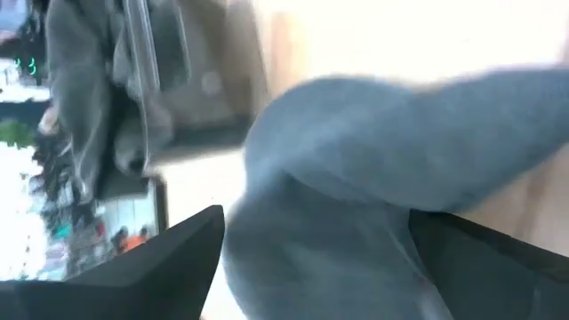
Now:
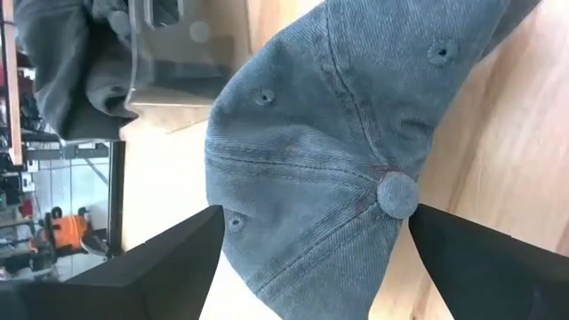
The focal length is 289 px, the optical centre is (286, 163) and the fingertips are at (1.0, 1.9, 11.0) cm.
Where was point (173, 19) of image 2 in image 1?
[182, 78]
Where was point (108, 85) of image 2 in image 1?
[132, 148]
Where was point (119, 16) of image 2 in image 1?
[132, 82]
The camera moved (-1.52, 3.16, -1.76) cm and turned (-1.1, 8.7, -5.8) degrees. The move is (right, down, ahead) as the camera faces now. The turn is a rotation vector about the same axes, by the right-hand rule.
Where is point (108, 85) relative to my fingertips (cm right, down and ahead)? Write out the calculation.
Same point in image 1: (132, 148)
Lens distortion: small
Corrected for the turn = (132, 148) rotated by (1.1, -8.7, 5.8) degrees = (73, 121)
Parallax in y = 121 − 85 = 36 px
Pixels from centre = 121 − 163 = -42 px
Depth = (focal length × move down − pixels from centre × move ahead) ÷ parallax = (289 × 3.16 − (-42) × (-1.76)) ÷ 36 = (913.24 − 73.92) ÷ 36 = 839.32 ÷ 36 = 23.3 cm
Right of the camera = (x − centre x) × depth ÷ focal length = (108 − 286) × 23.3 ÷ 289 = -14.4 cm
Down from the camera = (y − centre y) × depth ÷ focal length = (85 − 163) × 23.3 ÷ 289 = -6.3 cm
Offset = (right, down, depth) − fingertips = (-14.4, -6.3, 23.3) − (1.0, 1.9, 11.0) = (-15.4, -8.2, 12.3) cm
Between the fingers? no
